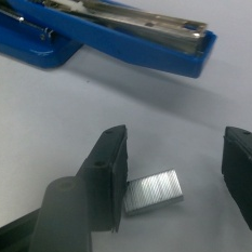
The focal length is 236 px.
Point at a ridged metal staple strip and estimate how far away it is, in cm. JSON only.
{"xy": [152, 191], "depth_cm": 10.1}
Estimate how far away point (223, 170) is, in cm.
10.9
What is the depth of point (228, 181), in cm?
9.5
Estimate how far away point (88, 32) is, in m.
0.120
